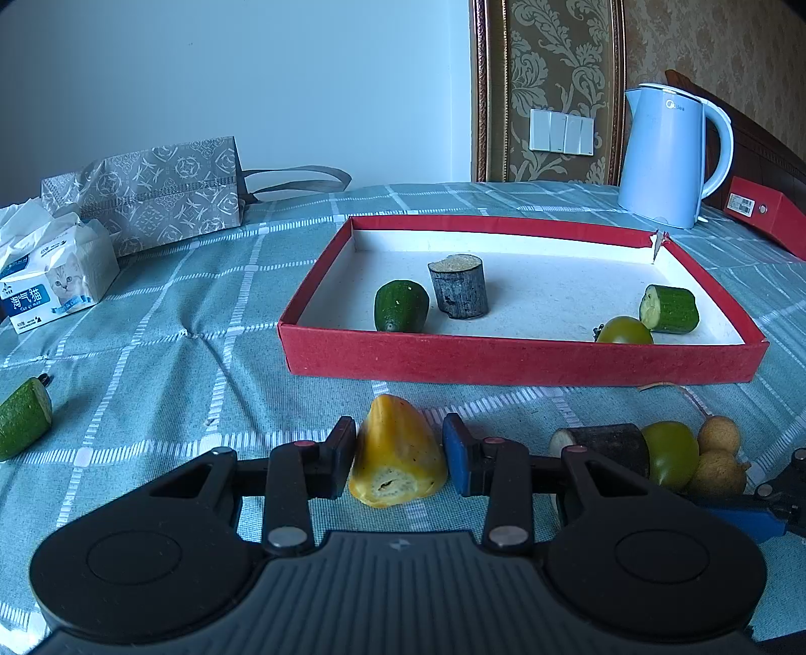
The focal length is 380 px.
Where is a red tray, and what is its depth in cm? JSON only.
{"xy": [504, 361], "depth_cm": 18.3}
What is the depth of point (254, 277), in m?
0.320
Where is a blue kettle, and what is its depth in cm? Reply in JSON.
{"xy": [665, 156], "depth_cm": 43.5}
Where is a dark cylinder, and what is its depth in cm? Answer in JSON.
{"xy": [459, 292], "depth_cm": 23.7}
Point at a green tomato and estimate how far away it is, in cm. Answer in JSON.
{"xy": [625, 330], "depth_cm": 18.5}
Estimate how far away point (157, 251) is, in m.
0.397
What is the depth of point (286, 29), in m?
0.498
